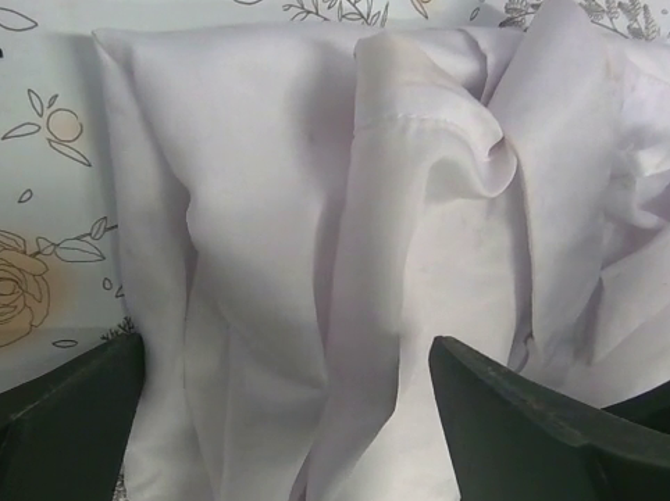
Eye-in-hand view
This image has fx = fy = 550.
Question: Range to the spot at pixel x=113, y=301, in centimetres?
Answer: Around 14.0 cm.

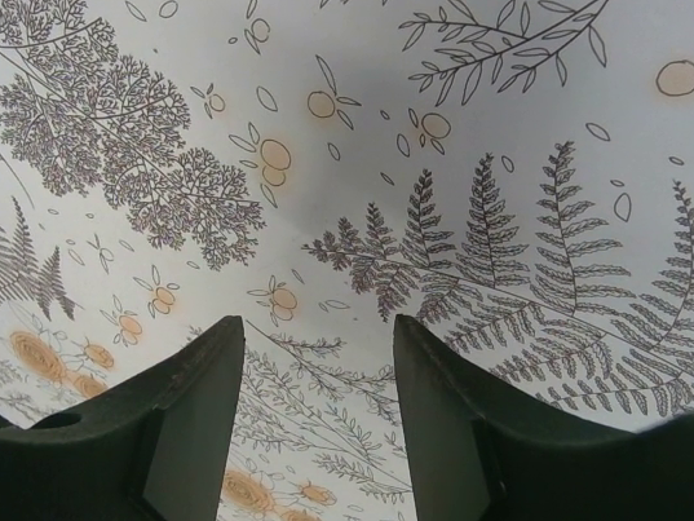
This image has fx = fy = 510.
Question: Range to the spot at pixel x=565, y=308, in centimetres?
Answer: Around 16.0 cm.

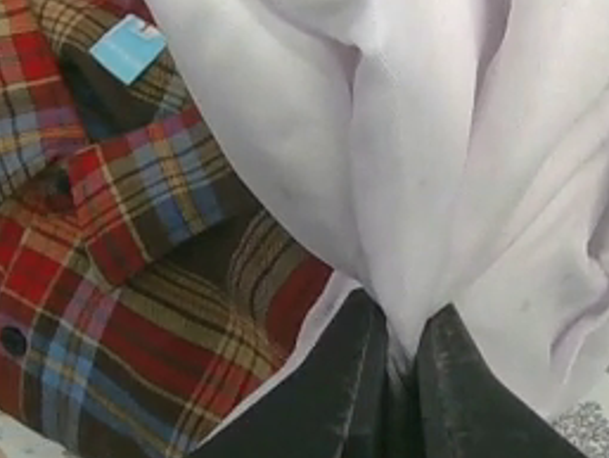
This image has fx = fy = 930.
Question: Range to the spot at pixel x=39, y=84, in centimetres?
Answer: Around 35.1 cm.

